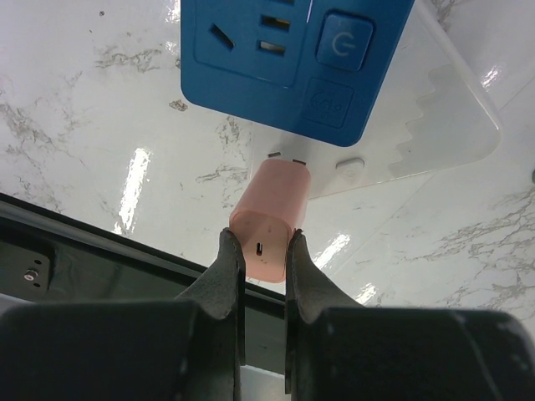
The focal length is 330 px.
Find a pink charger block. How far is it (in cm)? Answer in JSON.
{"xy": [266, 217], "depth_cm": 13.0}
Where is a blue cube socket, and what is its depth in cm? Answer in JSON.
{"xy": [294, 66], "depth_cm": 9.0}
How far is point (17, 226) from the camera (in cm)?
27.7
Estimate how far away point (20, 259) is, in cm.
28.9
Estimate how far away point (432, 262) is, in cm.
27.3
